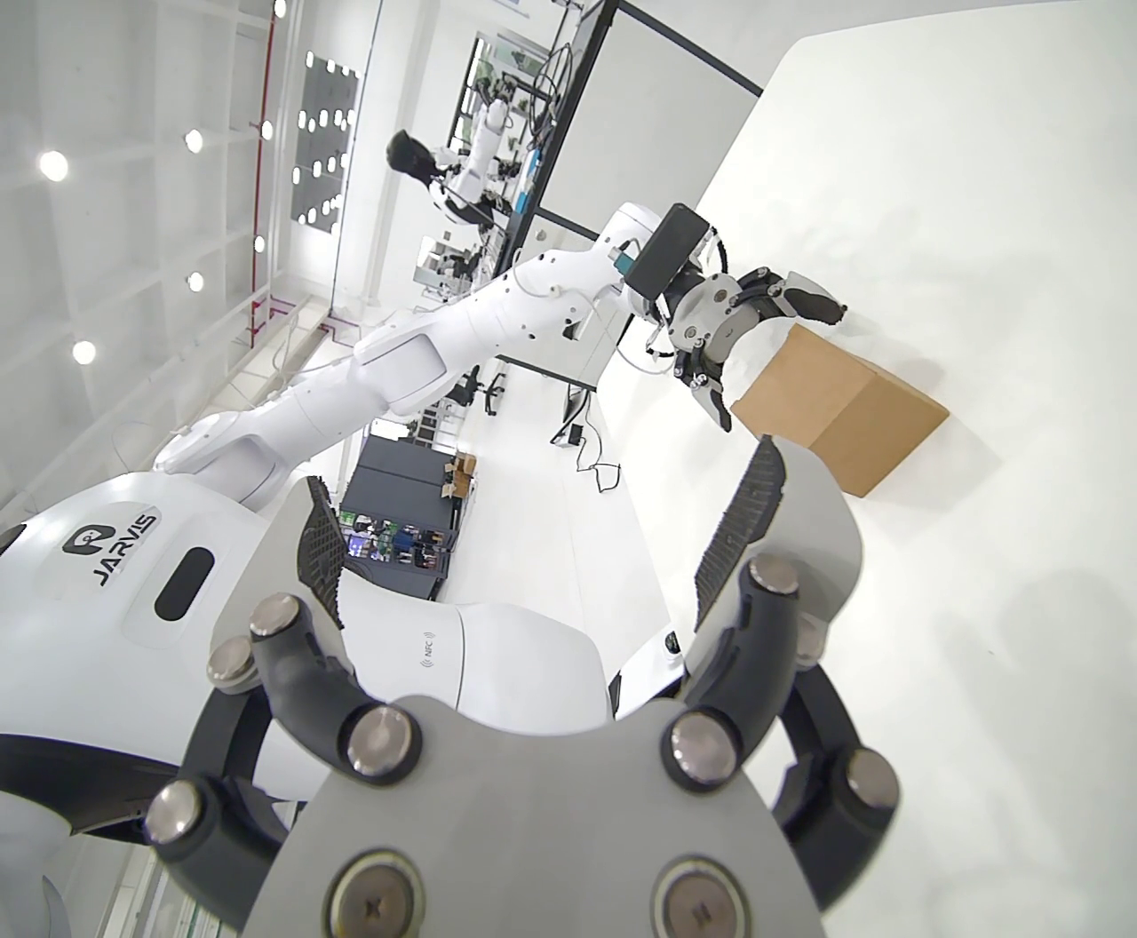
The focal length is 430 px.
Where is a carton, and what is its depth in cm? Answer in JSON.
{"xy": [844, 412], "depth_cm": 26.2}
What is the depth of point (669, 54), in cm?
69.1
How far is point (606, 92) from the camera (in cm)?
74.1
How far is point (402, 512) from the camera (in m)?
4.409
